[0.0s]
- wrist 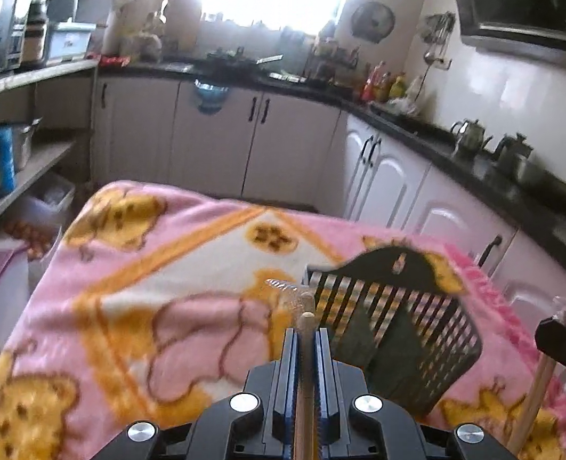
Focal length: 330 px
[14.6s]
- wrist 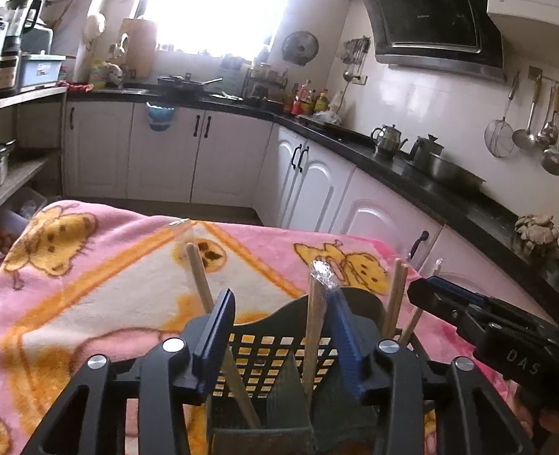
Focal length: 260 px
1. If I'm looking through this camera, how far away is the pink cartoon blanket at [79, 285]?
approx. 10.8 inches
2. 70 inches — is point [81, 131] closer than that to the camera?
yes
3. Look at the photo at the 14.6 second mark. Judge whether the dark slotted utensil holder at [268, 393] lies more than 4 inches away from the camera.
yes
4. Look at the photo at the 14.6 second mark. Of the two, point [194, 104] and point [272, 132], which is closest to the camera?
point [194, 104]
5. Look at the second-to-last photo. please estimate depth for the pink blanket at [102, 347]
approx. 11.7 inches
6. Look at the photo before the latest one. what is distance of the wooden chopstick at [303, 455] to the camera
approx. 3.8 inches
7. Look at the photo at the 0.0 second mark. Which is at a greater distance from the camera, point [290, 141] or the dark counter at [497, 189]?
point [290, 141]
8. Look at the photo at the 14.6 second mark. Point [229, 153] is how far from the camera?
approx. 59.6 inches
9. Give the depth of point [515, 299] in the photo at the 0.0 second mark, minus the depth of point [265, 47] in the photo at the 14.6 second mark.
-46.0 inches
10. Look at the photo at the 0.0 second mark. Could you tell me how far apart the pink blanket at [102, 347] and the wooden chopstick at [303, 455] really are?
approx. 11.2 inches
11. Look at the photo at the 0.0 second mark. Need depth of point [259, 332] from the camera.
approx. 14.7 inches
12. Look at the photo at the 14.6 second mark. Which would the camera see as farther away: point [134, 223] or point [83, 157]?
point [83, 157]
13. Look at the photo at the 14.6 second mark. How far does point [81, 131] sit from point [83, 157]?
approx. 6.2 inches
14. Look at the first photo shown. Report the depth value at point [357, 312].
approx. 11.6 inches
